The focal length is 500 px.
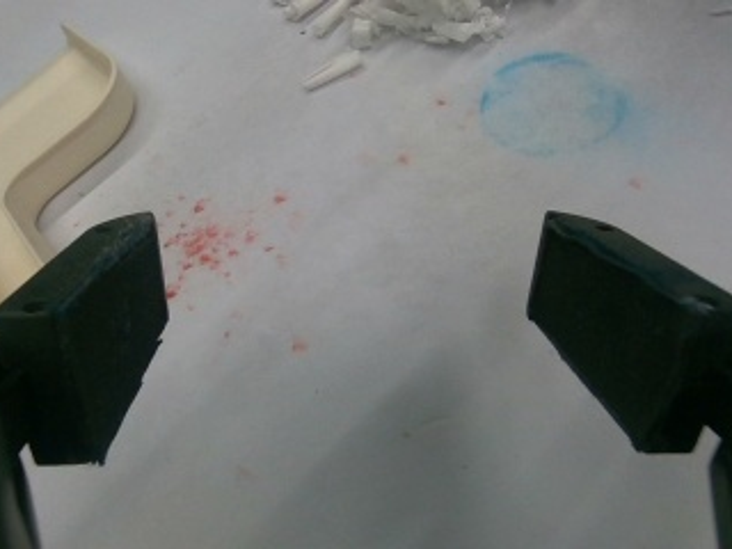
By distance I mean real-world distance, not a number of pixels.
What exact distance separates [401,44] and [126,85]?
0.123 meters

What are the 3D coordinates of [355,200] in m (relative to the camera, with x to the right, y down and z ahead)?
(-0.004, -0.025, 0.170)

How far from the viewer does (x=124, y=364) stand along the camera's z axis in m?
0.085

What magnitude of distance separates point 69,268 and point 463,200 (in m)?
0.117

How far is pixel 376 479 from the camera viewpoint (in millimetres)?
124

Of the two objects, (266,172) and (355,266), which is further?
(266,172)

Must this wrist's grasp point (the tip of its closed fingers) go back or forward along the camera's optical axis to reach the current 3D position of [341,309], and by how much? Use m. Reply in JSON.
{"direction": "forward", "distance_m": 0.042}

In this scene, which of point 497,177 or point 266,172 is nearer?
point 497,177

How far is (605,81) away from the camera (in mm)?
175

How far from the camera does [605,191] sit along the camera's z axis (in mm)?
153

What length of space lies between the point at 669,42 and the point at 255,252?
158mm

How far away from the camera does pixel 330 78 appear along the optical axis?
204mm

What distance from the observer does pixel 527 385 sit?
0.130 m

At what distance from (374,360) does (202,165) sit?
110mm

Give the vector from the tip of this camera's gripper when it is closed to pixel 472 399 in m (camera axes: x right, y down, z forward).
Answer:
(0.032, 0.037, 0.023)

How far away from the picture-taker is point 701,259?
13.8cm

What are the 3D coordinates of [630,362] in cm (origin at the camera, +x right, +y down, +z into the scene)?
(3.5, 1.2, 6.8)

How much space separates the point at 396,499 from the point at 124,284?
81 millimetres

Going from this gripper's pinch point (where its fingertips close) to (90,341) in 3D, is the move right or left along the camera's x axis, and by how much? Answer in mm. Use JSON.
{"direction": "left", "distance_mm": 38}

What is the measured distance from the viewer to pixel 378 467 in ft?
0.413

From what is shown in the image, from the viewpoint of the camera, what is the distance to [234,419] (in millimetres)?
139

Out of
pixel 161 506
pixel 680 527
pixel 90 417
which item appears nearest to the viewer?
pixel 90 417

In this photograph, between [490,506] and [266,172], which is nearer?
[490,506]

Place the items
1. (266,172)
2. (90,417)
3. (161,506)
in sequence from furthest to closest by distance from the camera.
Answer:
(266,172) > (161,506) > (90,417)

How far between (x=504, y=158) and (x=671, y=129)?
1.94 inches

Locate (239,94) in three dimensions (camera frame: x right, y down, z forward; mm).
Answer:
(-56, -78, 212)

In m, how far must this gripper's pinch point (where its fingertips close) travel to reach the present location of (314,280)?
0.051
